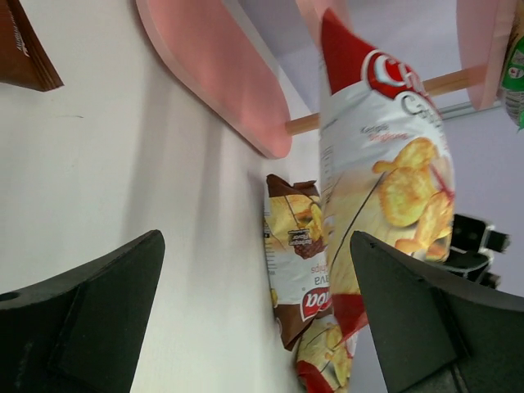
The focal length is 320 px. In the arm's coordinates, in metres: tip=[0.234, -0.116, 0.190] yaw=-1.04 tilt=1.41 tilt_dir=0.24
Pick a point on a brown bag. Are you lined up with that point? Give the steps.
Brown bag: at (26, 67)
Where the gripper would land if lowered straight down: (41, 267)
Offset right in the picture ≈ -0.063 m
Offset up in the picture ≈ 0.114 m
Picture right, in the arm's axes = (cos(yaw), sin(yaw)) = (cos(-1.04), sin(-1.04)) = (0.506, -0.862)
Picture up, in the arm's axes = (-sin(yaw), cos(yaw)) = (0.862, 0.506)
Move = offset right × picture right + offset up × picture up = -0.063 × (0.506, -0.862) + 0.114 × (0.862, 0.506) = (0.066, 0.112) m
New position = tip + move = (0.234, -0.116) + (0.066, 0.112) = (0.300, -0.004) m
Distance to move = √(0.066² + 0.112²) = 0.130 m
Lined up (within 0.02 m)? 0.130 ≥ 0.02, so no
